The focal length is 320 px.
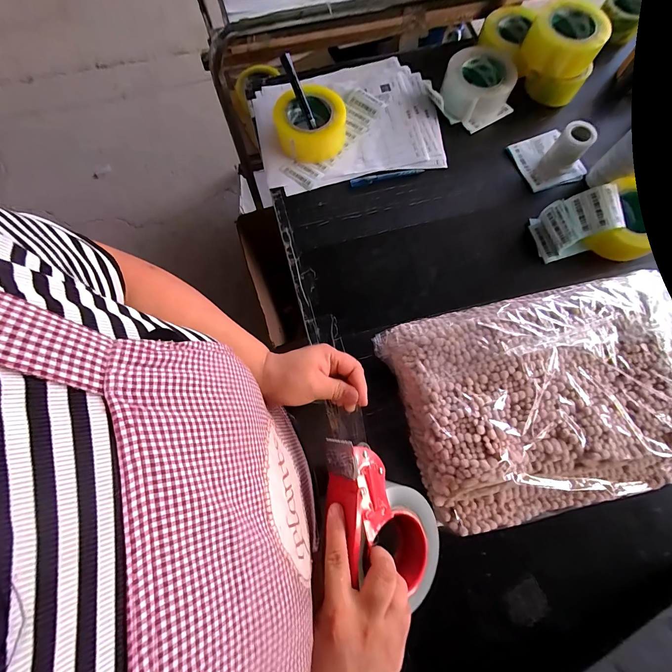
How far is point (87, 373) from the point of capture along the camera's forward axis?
16.2 centimetres

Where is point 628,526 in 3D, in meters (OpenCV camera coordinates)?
(0.388, 0.253, 0.419)

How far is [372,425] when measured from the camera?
456 millimetres

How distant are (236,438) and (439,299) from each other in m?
0.371

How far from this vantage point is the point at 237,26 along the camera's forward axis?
0.564 m

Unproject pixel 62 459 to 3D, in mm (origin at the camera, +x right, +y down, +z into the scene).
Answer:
(-129, 58, 149)

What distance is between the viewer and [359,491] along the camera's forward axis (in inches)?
11.98

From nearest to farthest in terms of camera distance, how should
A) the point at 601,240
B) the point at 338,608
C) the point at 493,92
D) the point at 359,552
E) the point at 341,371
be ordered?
the point at 338,608 → the point at 359,552 → the point at 341,371 → the point at 601,240 → the point at 493,92

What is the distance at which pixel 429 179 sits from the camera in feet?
1.841

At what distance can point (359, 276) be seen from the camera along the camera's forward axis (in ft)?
1.692

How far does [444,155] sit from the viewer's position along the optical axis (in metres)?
0.570

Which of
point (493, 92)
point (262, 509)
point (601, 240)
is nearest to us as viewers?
point (262, 509)

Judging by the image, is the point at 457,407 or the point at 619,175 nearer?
the point at 457,407

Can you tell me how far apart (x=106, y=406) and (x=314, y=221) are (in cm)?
45.0

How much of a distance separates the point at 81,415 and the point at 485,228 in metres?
0.575

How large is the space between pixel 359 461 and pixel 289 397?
100 millimetres

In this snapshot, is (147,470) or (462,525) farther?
(462,525)

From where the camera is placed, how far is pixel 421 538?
12.85 inches

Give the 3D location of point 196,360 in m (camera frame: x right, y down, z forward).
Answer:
(-0.097, 0.017, 0.219)

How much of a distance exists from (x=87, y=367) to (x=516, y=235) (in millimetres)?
600

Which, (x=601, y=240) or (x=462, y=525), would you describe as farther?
(x=601, y=240)

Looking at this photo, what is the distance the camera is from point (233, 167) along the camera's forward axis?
1510mm
